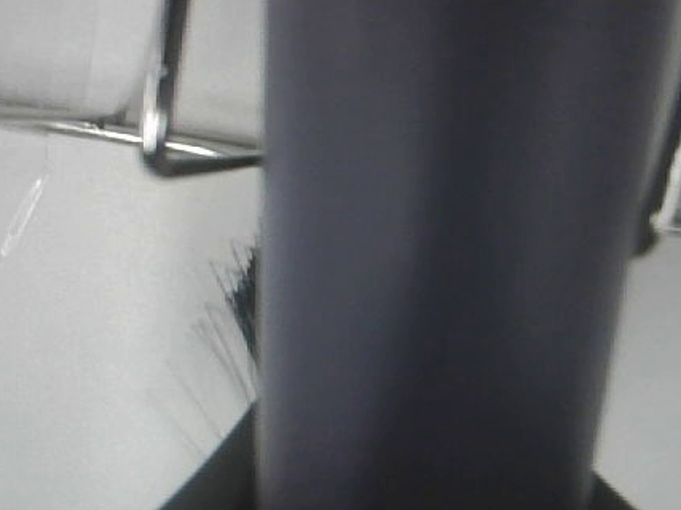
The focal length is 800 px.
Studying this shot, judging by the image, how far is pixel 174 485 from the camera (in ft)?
0.30

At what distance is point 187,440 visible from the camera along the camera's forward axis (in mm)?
101

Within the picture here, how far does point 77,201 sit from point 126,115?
21mm

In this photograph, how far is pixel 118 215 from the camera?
0.566 ft

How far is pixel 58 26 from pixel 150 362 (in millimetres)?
73

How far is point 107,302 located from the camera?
0.580 ft

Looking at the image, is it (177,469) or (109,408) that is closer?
(177,469)

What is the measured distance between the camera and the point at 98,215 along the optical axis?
17.3 cm

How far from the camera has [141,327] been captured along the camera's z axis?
0.582ft

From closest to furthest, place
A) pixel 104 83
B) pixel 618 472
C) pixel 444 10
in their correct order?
1. pixel 444 10
2. pixel 618 472
3. pixel 104 83

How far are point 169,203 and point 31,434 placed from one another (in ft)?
0.20

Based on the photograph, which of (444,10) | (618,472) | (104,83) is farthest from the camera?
(104,83)

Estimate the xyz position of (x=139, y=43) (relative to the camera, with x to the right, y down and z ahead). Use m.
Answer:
(-0.041, -0.043, 0.165)

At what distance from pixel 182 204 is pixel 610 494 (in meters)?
0.11

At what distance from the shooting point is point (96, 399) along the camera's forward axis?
181 millimetres

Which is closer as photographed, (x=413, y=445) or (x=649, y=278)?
(x=413, y=445)

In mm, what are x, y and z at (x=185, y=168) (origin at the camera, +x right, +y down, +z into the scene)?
(-32, -18, 170)

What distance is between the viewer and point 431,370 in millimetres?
80

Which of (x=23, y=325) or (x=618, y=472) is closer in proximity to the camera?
(x=618, y=472)

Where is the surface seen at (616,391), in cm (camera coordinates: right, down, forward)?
(6.1, 3.0, 17.4)

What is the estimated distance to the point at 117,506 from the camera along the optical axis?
3.42 inches

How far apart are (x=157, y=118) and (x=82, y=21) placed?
0.078 ft

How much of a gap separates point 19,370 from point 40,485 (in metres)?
0.03
